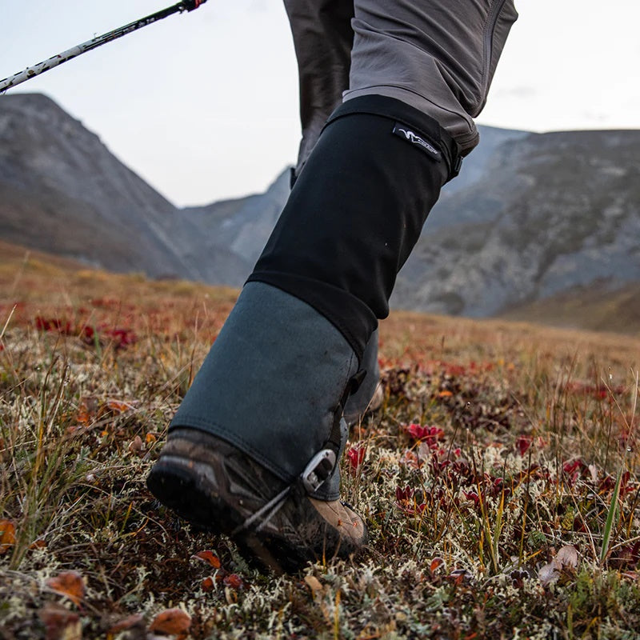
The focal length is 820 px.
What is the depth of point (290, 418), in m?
0.896
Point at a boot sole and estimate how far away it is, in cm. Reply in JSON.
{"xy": [217, 514], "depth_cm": 85.2}
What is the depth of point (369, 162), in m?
0.962
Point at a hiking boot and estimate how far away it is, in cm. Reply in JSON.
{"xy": [242, 500], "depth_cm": 86.2}
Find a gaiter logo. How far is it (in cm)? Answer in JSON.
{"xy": [416, 140], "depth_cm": 97.5}
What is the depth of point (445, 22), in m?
1.003
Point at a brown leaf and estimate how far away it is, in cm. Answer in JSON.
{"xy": [171, 622], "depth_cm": 79.5}
